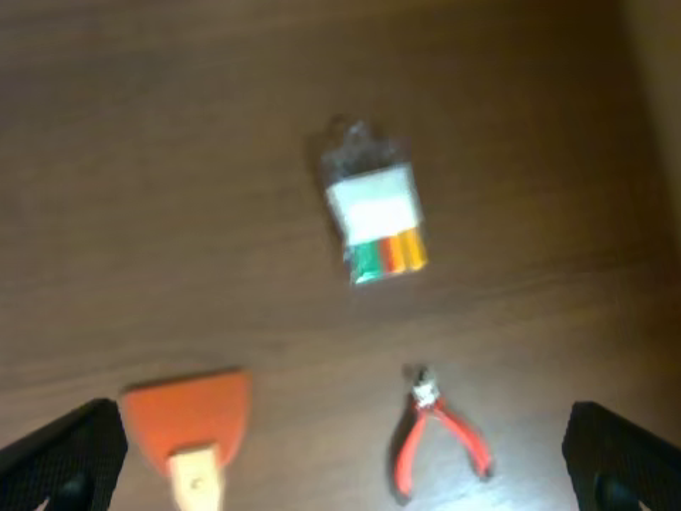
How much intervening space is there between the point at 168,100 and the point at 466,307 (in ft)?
1.028

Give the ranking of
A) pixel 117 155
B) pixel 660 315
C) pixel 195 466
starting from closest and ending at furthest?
1. pixel 195 466
2. pixel 117 155
3. pixel 660 315

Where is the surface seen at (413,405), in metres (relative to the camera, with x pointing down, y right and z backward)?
(0.126, 0.062, -0.387)

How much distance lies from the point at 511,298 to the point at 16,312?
412 mm

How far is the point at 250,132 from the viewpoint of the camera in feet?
1.305

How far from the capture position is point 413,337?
39.4cm

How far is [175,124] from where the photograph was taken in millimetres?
392

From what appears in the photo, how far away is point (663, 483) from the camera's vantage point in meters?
0.067

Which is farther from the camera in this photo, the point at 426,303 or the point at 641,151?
the point at 641,151

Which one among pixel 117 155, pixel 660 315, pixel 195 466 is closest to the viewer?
pixel 195 466

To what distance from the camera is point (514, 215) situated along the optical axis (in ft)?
1.355

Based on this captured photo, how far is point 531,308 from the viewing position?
1.332 ft

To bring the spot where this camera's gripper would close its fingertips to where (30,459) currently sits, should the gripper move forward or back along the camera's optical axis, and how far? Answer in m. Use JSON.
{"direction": "back", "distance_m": 0.027}

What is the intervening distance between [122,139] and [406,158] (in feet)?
0.800

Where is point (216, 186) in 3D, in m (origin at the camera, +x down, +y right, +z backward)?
(-0.058, -0.105, -0.390)

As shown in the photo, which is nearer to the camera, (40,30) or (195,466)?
(195,466)

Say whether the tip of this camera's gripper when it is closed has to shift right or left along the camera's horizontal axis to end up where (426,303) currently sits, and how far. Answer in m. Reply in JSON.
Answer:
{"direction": "right", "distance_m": 0.075}

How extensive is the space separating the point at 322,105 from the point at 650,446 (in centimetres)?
37.8

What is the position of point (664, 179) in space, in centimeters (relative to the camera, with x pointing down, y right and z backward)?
(-7.1, 30.5, -43.0)

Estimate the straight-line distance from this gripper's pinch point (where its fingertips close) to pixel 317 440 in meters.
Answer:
0.307

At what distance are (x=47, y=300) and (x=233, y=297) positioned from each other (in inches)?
5.82

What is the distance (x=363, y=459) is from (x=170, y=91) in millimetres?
351

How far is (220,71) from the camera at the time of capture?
0.401 metres

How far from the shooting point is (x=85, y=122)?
385 millimetres

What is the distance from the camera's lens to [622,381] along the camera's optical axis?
1.337 feet

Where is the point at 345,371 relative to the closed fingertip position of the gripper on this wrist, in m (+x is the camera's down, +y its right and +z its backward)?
(0.062, 0.005, -0.290)

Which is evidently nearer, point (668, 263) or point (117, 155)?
point (117, 155)
